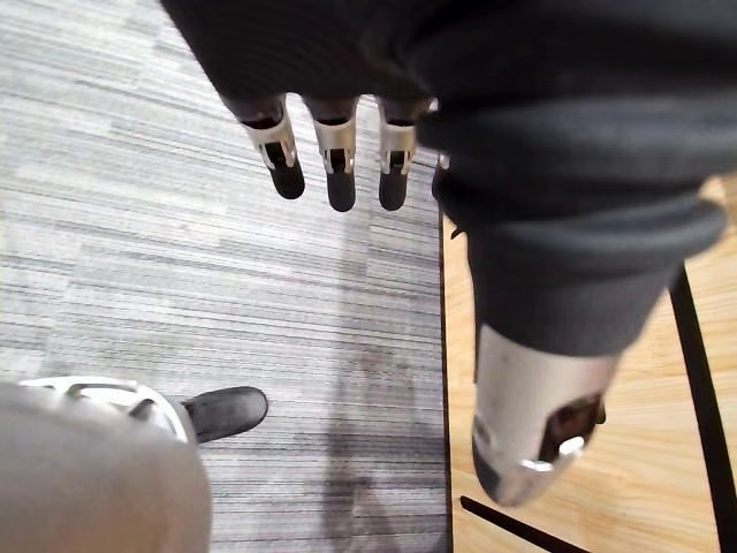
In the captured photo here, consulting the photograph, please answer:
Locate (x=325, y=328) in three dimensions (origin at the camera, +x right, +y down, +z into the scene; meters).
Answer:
(-0.091, 0.073, 0.599)

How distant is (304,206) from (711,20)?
0.651 meters

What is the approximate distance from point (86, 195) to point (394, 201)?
23.62 inches

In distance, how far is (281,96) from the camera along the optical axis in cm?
11.5

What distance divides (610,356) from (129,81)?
0.845 m

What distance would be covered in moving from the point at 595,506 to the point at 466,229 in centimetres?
35.4

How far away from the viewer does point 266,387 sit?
0.553 meters

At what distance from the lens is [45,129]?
565mm

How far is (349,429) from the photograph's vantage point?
57.4 cm

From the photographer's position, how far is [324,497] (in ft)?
1.782

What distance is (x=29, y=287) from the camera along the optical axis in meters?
0.495

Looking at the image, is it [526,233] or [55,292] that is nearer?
[526,233]

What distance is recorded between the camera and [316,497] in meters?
0.541

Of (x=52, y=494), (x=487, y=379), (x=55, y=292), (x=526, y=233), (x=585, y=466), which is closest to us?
(x=526, y=233)

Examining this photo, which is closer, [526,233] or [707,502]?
[526,233]

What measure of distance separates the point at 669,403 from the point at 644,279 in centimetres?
27.6

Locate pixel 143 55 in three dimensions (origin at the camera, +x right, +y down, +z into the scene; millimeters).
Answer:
(-443, -436, 657)

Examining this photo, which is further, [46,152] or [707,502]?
[46,152]

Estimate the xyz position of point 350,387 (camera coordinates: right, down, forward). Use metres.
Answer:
(-0.046, 0.170, 0.587)

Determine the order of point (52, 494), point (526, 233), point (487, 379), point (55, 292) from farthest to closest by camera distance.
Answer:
1. point (55, 292)
2. point (52, 494)
3. point (487, 379)
4. point (526, 233)

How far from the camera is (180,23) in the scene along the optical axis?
0.072 m

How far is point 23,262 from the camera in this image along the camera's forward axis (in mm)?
503

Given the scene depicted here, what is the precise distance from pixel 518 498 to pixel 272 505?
1.764ft
